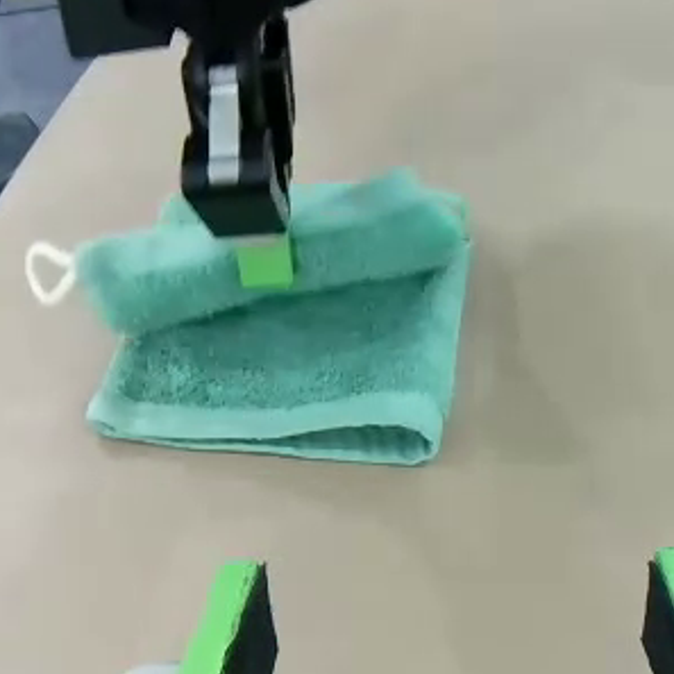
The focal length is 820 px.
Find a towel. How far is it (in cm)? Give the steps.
Location: (332, 368)
Endpoints: (105, 318), (459, 318)
Size in the image = 459 − 105 = 354 px
Physical size ≈ 17.0 cm
Distance = focal length × physical size / size in the image = 820 × 17.0 / 354 = 39.4 cm
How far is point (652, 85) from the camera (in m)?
0.605
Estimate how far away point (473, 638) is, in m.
0.311
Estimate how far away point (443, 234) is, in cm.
41.0
